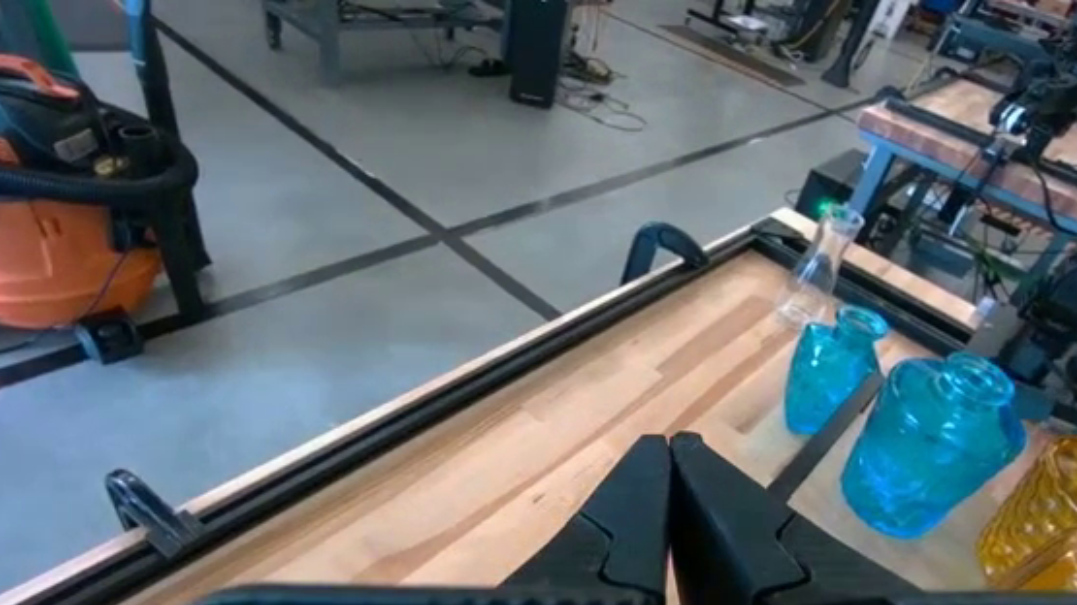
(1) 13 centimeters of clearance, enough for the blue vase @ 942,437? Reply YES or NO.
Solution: YES.
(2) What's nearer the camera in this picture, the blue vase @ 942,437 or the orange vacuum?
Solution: The blue vase.
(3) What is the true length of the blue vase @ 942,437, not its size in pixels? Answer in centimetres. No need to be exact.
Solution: 10 centimeters.
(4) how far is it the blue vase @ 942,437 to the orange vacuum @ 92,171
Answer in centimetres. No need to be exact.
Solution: 177 centimeters.
